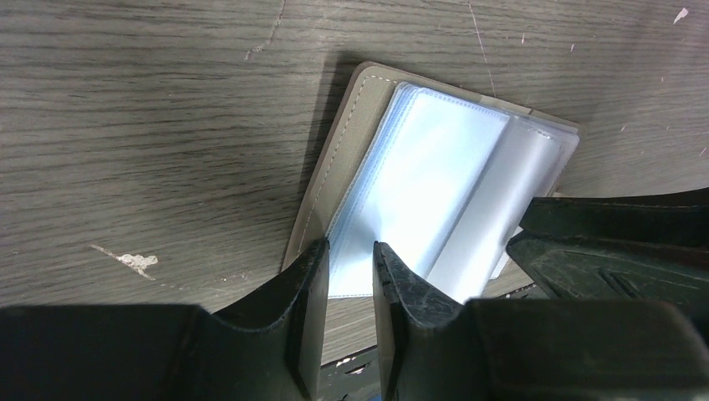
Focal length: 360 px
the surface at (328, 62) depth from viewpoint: 4.4 inches
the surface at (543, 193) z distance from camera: 7.7 inches
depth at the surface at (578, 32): 6.2 inches
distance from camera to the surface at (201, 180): 4.5 inches
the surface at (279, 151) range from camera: 4.8 inches
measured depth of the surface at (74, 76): 3.3 inches
